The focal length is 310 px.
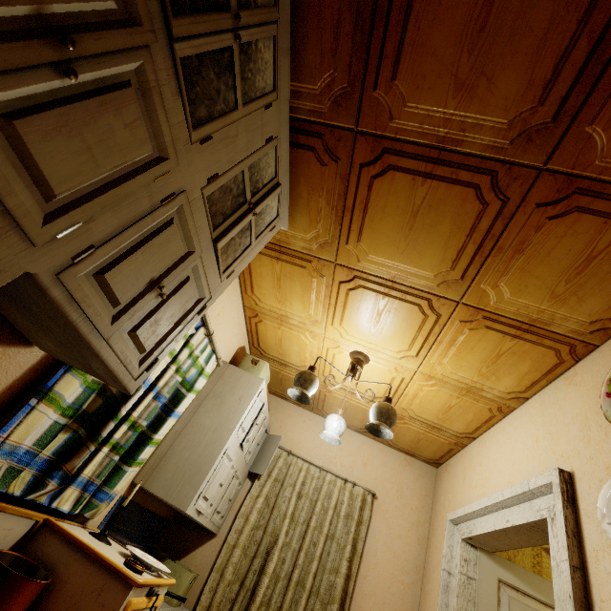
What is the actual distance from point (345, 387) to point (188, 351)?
5.58ft

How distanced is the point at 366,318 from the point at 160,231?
1700 mm

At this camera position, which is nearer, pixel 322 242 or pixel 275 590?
pixel 322 242

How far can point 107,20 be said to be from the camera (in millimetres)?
640

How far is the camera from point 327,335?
2.71 metres

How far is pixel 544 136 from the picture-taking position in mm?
1227

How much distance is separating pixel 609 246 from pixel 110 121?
1.97 metres

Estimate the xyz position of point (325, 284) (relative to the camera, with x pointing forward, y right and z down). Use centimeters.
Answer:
(230, 15, -15)

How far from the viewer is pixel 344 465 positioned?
11.7 feet

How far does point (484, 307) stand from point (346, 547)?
8.65ft

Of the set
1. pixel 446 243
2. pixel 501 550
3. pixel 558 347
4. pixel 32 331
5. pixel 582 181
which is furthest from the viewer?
pixel 501 550

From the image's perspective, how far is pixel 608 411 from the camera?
1470 mm

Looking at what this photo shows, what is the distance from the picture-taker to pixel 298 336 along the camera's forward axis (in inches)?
115

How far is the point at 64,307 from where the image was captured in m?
0.78

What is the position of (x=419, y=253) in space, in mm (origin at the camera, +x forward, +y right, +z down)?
(1805, 674, -307)

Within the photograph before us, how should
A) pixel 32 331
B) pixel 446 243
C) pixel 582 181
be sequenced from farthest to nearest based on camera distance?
1. pixel 446 243
2. pixel 582 181
3. pixel 32 331

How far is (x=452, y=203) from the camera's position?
60.7 inches

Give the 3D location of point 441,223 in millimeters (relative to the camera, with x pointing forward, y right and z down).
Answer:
(1634, 728, -437)

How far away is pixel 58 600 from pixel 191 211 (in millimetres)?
1777

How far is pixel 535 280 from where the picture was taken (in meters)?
1.63

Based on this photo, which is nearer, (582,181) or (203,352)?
(582,181)

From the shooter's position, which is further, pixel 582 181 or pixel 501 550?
pixel 501 550

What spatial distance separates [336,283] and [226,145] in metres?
1.28
